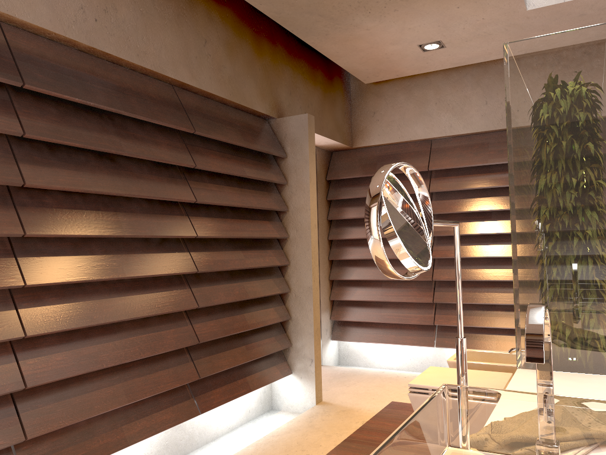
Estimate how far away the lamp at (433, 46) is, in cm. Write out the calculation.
Edge pixels: (420, 49), (444, 43)
True size: about 17.5 cm
Size in pixels = sqrt((444 - 420)^2 + (49 - 43)^2) = 25 px
Focal length: about 520 px
Depth = focal length * true size / size in pixels = 520 * 17.5 / 25 = 364.0 cm
